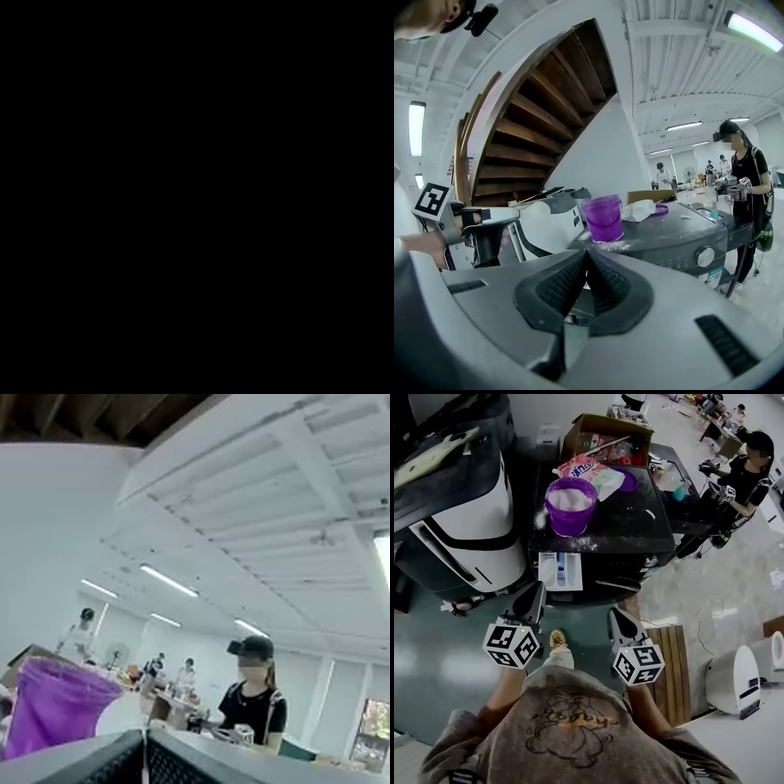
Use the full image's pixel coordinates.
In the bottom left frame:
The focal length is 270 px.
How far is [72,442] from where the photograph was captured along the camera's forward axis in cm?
153.2

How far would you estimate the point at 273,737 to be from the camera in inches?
49.99

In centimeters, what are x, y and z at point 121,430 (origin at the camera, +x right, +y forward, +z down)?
(-47.2, 166.1, -111.5)

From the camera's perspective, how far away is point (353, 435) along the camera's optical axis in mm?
1498

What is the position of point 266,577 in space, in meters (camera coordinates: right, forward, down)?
(1.029, 3.869, -0.166)

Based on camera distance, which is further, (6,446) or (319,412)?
(319,412)

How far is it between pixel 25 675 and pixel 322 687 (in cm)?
627.8

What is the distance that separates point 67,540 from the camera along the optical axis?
1.59m

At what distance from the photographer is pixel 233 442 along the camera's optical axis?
1538 millimetres

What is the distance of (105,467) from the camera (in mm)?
1752

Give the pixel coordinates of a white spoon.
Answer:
(123,711)

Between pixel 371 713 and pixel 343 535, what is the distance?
4.53m

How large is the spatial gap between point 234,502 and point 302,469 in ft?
3.08

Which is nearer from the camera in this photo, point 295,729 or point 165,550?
point 165,550

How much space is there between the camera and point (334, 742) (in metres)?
4.87

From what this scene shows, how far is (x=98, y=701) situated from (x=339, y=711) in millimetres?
6221

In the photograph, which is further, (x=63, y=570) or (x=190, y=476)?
(x=190, y=476)

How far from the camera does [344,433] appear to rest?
1510 millimetres
